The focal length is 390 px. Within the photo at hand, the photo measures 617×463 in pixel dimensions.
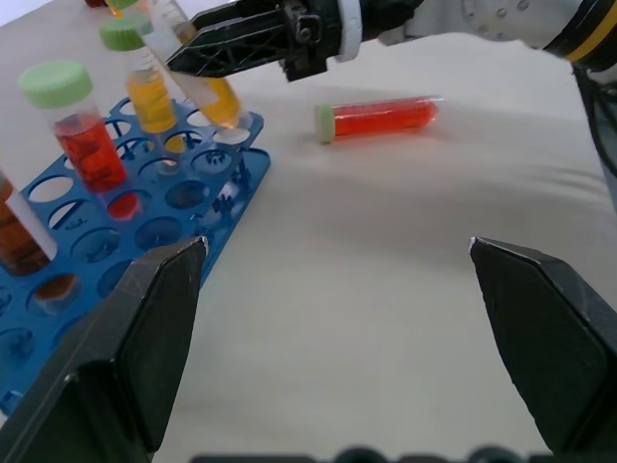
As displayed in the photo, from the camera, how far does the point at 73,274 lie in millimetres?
215

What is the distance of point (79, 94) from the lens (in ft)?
0.691

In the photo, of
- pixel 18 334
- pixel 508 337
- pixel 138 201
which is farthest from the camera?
pixel 138 201

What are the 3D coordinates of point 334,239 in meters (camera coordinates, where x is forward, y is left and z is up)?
(0.277, -0.018, -0.006)

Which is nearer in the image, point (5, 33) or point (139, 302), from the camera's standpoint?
point (139, 302)

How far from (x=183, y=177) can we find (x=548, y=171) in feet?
0.924

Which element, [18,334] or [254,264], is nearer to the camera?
[18,334]

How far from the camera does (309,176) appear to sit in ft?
1.063

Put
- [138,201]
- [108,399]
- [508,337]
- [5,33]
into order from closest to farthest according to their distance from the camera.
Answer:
[108,399] → [508,337] → [138,201] → [5,33]

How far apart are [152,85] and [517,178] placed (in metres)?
0.286

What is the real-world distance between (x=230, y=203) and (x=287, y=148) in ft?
0.287

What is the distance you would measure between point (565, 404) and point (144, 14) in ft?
0.843

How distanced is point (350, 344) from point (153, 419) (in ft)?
0.550

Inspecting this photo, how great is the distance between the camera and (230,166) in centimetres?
26.8

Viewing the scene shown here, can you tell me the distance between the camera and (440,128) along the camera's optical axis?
0.357 metres

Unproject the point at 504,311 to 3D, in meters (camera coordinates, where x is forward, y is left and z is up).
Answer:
(0.086, -0.043, -0.018)

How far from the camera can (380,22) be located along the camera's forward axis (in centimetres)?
23.1

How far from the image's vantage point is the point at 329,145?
34.9cm

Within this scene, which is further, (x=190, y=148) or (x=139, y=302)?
(x=190, y=148)

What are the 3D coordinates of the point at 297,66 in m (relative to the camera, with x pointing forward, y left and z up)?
(0.242, 0.007, 0.103)

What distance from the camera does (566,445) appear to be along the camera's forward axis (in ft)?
0.219

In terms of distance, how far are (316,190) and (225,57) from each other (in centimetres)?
12.4

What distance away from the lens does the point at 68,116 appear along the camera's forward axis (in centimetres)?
21.4
